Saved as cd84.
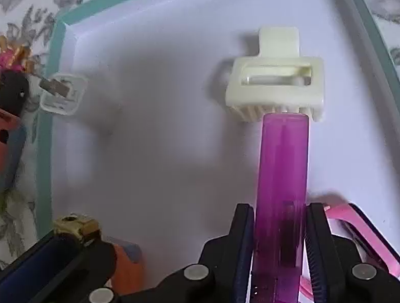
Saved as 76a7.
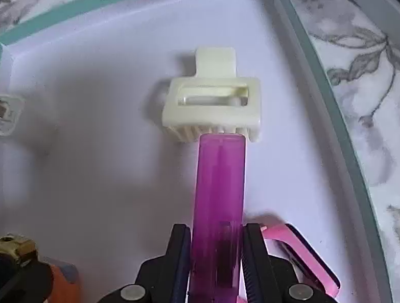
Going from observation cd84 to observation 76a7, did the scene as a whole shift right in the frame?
No
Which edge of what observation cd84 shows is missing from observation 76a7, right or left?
Left
